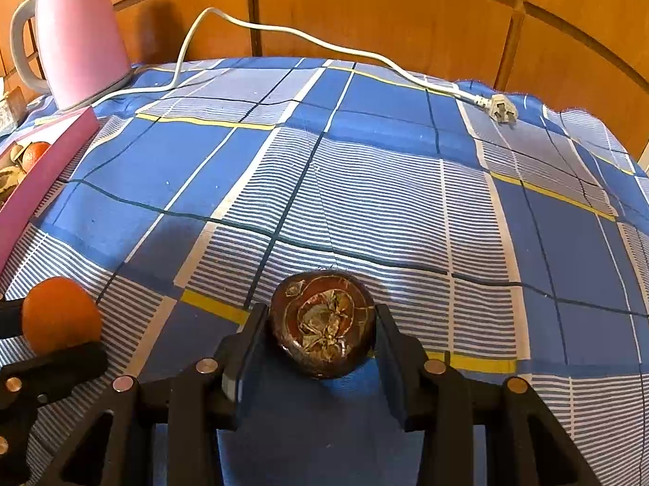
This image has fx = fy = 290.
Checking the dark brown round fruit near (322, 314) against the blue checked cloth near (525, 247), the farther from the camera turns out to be the blue checked cloth.
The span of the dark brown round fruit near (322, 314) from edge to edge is 1.5 inches.
